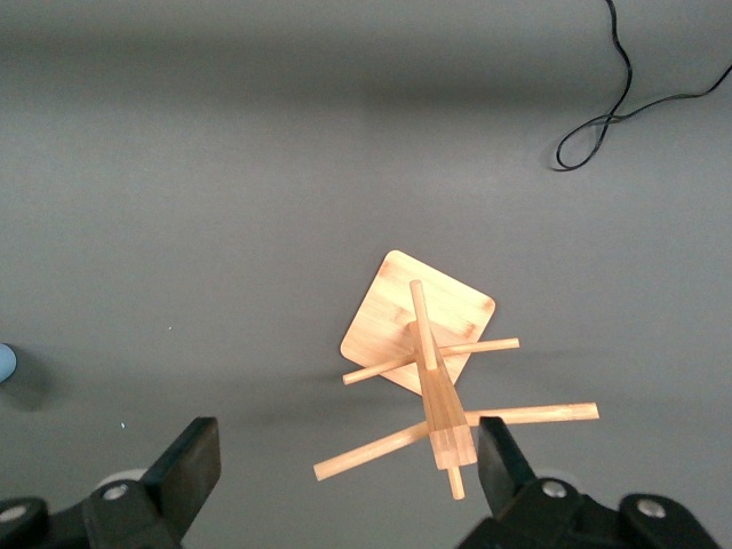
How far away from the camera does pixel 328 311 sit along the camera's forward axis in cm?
61.1

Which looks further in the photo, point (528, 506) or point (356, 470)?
point (356, 470)

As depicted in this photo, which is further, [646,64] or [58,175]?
[58,175]

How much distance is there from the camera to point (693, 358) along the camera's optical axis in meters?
0.599

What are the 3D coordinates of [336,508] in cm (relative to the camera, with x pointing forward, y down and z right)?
(63.3, 33.4, -4.7)

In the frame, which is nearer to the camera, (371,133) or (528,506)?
(528,506)

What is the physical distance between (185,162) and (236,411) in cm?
35.3

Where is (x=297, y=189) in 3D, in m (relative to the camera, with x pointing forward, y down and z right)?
(0.600, -0.118, -0.097)

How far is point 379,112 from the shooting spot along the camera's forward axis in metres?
0.589

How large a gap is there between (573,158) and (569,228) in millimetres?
92

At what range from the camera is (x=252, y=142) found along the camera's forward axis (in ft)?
1.962

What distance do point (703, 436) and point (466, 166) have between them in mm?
497

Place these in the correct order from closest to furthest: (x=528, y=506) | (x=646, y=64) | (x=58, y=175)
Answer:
(x=528, y=506), (x=646, y=64), (x=58, y=175)

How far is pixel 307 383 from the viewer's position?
0.620m

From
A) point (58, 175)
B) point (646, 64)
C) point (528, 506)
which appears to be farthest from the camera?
point (58, 175)

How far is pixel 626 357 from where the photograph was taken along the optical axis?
1.974 feet

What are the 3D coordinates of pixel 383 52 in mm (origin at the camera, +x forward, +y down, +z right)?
(583, -297, 19)

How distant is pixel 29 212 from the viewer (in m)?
0.616

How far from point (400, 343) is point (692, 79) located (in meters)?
0.515

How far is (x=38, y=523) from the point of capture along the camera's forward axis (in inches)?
3.80

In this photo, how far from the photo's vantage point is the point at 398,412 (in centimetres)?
61.9

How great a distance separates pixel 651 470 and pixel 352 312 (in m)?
0.472

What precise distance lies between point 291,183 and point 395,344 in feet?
0.854
